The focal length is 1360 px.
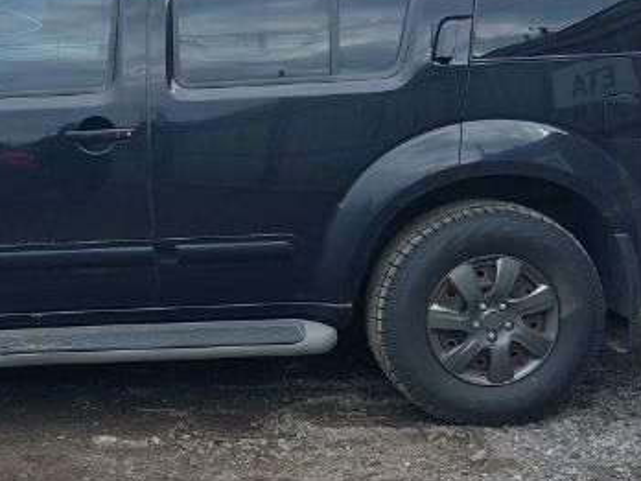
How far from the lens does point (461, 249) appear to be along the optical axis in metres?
5.00

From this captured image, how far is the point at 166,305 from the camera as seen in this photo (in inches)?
196

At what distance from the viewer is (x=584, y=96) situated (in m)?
5.10

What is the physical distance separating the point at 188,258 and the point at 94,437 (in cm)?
75

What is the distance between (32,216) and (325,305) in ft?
3.66

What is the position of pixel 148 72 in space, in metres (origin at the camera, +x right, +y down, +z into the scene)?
(-0.61, -0.60, 4.83)

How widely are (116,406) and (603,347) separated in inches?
87.7

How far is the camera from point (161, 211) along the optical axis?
4.84 m

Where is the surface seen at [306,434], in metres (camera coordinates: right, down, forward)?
(-0.05, 0.71, 5.05)

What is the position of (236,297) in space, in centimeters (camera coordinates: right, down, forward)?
(-31, 21, 501)

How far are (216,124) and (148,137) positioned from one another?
0.25 m

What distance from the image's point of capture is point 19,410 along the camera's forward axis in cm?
522

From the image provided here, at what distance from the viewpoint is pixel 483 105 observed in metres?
5.03

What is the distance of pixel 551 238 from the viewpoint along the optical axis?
507 centimetres

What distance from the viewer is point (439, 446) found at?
4.98 metres

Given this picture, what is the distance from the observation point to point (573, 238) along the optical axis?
5.18 meters

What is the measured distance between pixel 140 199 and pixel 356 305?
3.20ft

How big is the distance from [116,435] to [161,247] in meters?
0.72
